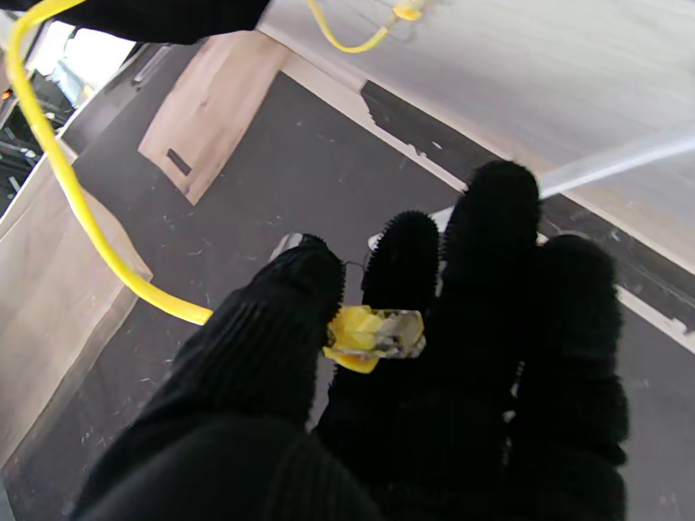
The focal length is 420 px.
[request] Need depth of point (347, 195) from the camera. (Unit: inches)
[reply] 24.5 in.
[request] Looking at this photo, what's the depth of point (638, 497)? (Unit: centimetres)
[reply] 41.5 cm.
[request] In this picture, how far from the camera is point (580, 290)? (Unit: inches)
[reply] 3.7 in.
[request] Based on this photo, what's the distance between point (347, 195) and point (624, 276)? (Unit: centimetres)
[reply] 35.2 cm.
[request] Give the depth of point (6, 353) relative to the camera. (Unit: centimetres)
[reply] 97.2 cm.
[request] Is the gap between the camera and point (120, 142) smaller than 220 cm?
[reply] Yes.
